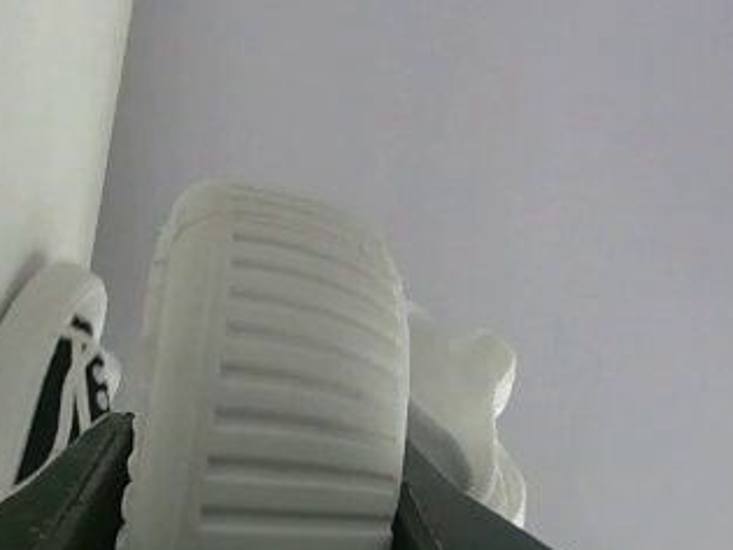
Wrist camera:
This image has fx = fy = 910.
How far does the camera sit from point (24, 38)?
43.0 cm
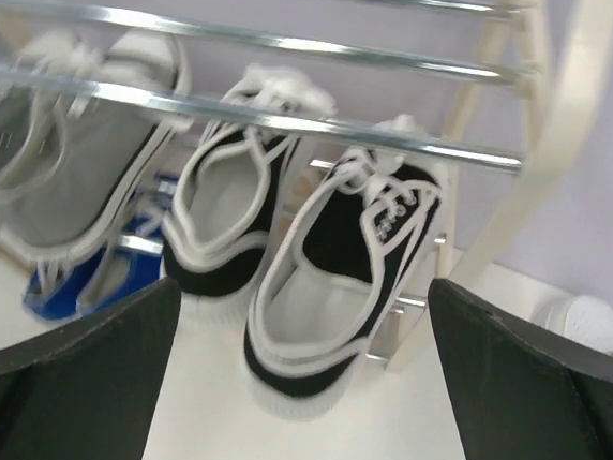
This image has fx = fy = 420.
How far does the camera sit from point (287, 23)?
39.1 cm
